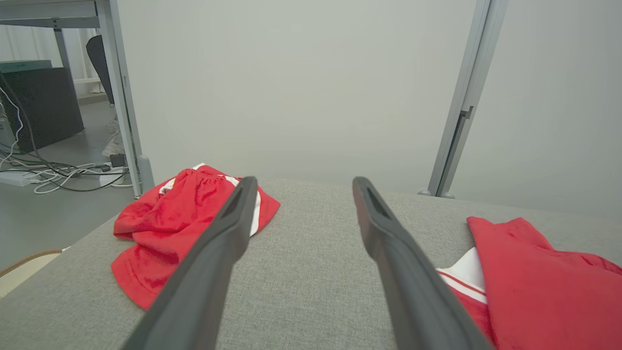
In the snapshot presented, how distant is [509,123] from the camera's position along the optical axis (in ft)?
2.121

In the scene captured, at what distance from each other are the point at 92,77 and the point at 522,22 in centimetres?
358.9

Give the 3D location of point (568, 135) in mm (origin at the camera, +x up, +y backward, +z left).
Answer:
(105, -631, -691)

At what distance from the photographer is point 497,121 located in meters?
0.650

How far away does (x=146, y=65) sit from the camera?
2.430 ft

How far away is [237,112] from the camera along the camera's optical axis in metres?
0.754

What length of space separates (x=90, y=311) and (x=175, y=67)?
70.3cm

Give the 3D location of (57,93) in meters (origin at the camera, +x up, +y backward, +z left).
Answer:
(0.518, -1.495, 1.606)

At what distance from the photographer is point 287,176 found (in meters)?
0.814

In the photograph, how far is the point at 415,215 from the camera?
0.395 metres

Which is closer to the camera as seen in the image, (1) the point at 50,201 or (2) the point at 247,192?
(2) the point at 247,192

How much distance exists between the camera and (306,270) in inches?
10.97

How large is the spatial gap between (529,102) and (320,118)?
0.549 metres

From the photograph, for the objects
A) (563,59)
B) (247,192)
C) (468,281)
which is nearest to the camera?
(247,192)

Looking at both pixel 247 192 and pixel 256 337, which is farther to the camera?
pixel 256 337

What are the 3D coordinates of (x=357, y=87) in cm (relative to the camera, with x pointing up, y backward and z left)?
(23.8, -67.1, -12.7)

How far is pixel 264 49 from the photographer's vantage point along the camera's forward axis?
66.9cm

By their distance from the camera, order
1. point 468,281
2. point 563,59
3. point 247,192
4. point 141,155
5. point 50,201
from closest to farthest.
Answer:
point 247,192 < point 468,281 < point 563,59 < point 141,155 < point 50,201

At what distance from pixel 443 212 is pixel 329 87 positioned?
0.441 metres

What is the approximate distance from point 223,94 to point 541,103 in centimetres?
86.9

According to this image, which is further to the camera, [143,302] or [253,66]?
[253,66]

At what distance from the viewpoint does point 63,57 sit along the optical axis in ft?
5.000

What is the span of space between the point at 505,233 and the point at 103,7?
120.5 cm
